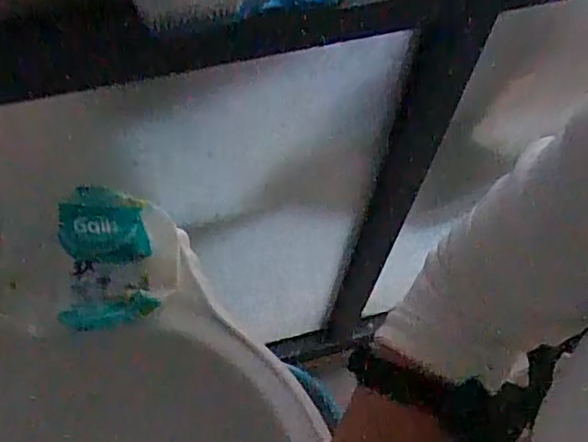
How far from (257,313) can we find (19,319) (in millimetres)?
569

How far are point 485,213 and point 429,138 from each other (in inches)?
15.74

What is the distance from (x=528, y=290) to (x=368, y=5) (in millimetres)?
271

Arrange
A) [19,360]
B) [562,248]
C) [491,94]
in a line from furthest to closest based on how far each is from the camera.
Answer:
[491,94] → [19,360] → [562,248]

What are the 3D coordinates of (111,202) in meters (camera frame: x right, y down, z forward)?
(-0.185, -0.017, 0.604)

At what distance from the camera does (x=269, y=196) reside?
0.784 m

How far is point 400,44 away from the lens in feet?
1.896

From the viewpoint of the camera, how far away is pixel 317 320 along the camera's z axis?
1.195 m

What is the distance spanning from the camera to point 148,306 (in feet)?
1.847

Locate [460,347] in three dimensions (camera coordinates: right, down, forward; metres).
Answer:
(0.109, 0.082, 0.381)

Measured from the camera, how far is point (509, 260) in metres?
0.361

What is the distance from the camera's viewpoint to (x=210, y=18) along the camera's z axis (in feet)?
1.520

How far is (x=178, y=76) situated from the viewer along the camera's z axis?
0.514 meters

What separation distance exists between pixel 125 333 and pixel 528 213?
1.281 feet

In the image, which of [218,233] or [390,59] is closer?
[390,59]

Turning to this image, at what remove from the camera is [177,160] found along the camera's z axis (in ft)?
2.135

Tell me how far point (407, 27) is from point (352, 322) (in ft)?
2.586

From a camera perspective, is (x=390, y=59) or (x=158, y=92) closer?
(x=158, y=92)

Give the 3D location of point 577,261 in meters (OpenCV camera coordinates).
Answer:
(0.166, 0.025, 0.350)

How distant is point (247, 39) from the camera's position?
0.491 m

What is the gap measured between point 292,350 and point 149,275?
67.8cm

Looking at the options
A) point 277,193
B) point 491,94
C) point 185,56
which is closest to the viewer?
point 185,56

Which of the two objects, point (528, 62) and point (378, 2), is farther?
point (528, 62)
